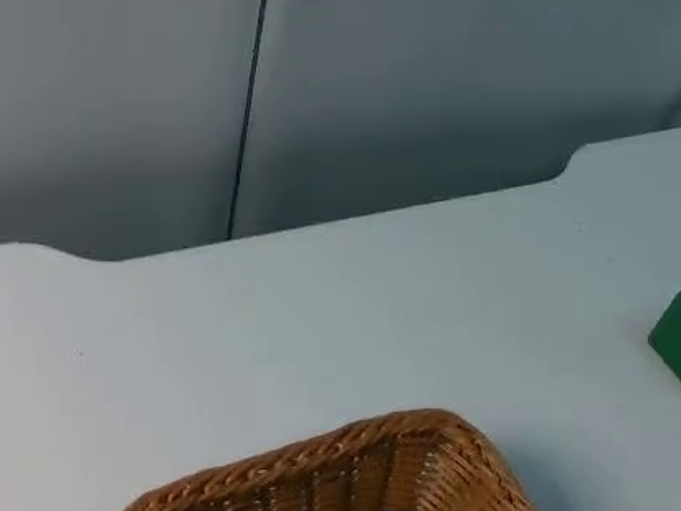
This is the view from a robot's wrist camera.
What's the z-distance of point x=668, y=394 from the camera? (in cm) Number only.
65.6
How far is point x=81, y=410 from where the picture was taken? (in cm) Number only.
58.9
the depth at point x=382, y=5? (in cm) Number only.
68.0
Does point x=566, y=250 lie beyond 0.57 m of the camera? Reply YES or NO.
YES
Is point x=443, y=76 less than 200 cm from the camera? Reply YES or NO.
YES
